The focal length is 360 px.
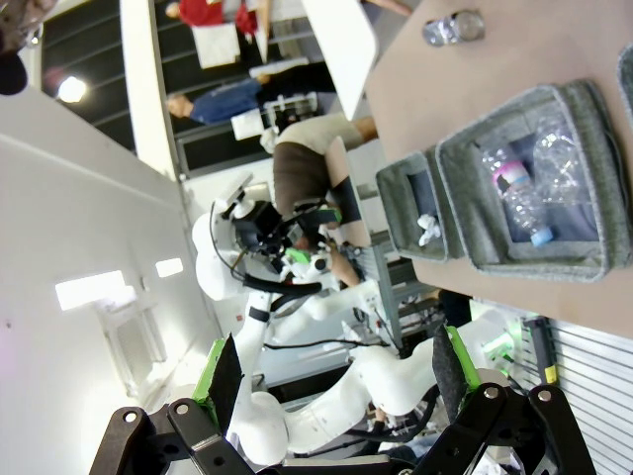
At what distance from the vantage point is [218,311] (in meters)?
5.72

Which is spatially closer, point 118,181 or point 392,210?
point 392,210

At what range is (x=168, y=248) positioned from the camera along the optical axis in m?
4.56

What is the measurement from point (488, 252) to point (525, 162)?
0.16 metres

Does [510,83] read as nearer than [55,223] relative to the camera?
Yes

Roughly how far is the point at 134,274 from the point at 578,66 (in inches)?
142.96

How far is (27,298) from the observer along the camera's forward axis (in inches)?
62.46

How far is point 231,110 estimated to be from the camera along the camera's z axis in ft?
9.91

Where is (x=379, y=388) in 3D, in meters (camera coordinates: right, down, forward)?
(0.149, 0.325, 0.782)

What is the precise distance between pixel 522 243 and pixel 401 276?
1.59 m

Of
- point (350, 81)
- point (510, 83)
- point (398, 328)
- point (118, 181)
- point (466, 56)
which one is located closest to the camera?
point (510, 83)

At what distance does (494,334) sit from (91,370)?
2.38m

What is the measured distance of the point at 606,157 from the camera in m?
0.28

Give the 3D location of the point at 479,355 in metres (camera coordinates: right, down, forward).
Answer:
(0.413, 0.273, 0.820)

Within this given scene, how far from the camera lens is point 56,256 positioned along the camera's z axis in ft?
6.62

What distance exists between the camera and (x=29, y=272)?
166.7cm

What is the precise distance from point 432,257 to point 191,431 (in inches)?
27.17

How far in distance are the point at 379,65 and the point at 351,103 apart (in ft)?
2.25

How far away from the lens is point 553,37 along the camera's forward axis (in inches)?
12.64

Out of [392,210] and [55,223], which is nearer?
[392,210]

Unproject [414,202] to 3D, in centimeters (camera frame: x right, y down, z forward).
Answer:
(25.3, -11.2, 88.8)

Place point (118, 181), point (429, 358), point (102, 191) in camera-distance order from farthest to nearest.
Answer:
point (118, 181), point (102, 191), point (429, 358)

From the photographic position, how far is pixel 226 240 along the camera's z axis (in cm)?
60.7
